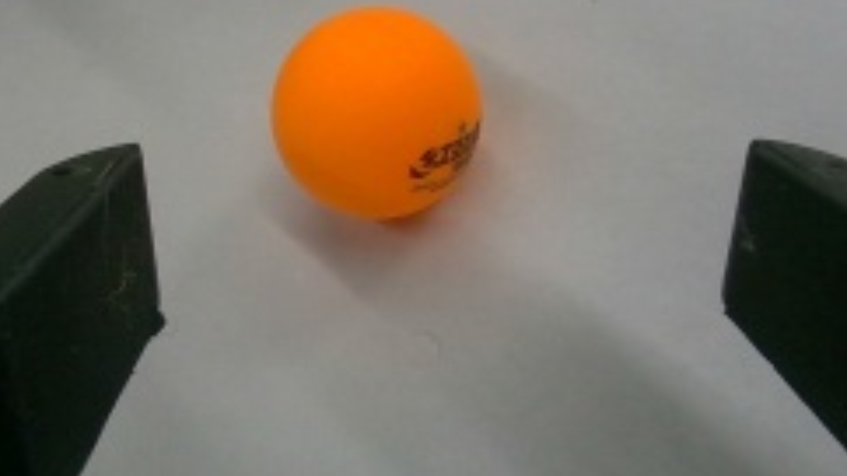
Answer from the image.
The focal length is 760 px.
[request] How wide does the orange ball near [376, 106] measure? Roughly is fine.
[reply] Best guess: 4 cm.
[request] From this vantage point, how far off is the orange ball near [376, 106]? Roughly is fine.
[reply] 13 cm or so.
